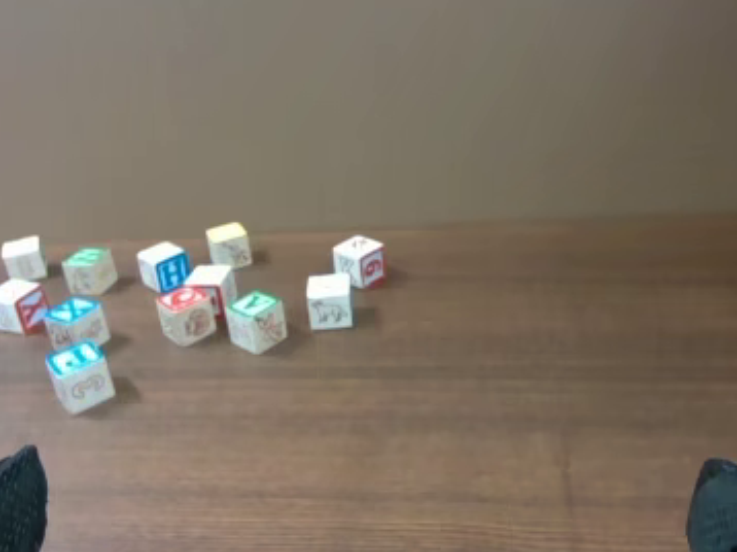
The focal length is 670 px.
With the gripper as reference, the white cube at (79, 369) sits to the left.
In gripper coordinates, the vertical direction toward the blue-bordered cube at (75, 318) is down.
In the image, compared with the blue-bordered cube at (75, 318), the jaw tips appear lower.
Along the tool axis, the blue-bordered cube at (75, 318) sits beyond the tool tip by 12.9 in.
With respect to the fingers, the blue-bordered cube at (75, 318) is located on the left.
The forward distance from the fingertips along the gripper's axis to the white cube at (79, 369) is 10.5 in.
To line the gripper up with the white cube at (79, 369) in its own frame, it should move 7.1 in to the left and 6.6 in down.
